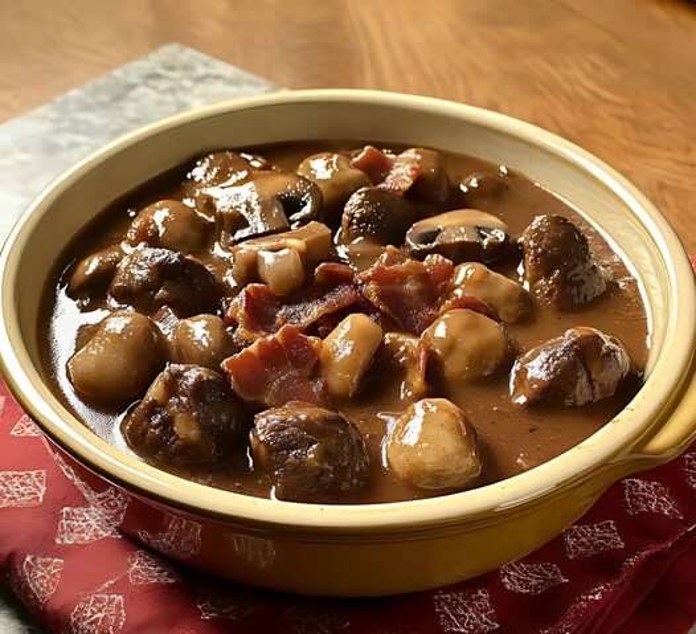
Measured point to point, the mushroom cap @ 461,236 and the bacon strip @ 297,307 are 7 centimetres apart.
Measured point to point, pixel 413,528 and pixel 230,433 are 8 centimetres apart.
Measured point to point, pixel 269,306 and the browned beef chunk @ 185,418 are 7 centimetres apart.
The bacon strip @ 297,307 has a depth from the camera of 59 centimetres.
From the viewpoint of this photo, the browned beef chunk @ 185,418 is 53 centimetres away.
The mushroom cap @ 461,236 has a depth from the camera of 61 centimetres.
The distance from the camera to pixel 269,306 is 58 centimetres.
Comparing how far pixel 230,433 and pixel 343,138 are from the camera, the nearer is pixel 230,433.
